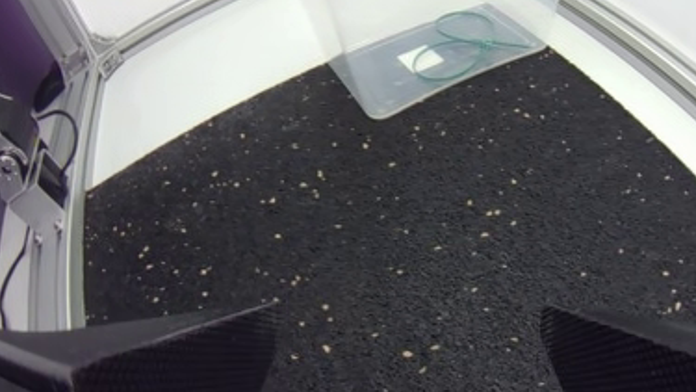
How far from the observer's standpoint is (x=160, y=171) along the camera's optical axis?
0.456 metres

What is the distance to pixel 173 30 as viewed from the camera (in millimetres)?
708

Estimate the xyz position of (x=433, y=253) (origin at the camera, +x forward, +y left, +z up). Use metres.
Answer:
(0.317, -0.065, -0.044)

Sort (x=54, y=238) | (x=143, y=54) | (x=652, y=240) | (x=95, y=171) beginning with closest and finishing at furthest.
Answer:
(x=652, y=240), (x=54, y=238), (x=95, y=171), (x=143, y=54)

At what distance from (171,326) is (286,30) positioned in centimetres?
58.8

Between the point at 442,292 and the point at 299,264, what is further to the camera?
the point at 299,264

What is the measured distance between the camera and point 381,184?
367 mm

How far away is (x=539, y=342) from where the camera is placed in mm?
256

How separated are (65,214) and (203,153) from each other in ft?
0.640

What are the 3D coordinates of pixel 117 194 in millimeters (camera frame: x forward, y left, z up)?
(457, 281, 3)

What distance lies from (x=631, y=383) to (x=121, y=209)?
0.496 metres

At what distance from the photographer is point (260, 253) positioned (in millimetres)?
356

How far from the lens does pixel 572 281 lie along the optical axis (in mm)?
273

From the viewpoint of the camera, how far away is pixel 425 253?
31.9cm

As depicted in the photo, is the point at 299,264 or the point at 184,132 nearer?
the point at 299,264

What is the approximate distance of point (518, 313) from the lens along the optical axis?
0.272m

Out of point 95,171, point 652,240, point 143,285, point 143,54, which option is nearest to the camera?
point 652,240

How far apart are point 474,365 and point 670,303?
15.8 cm

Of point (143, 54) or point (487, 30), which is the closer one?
point (487, 30)

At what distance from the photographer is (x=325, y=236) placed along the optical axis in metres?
0.350

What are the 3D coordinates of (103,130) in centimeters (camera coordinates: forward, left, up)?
(57.3, 38.5, 10.0)

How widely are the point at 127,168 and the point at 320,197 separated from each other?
0.278m

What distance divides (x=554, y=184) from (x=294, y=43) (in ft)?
1.306
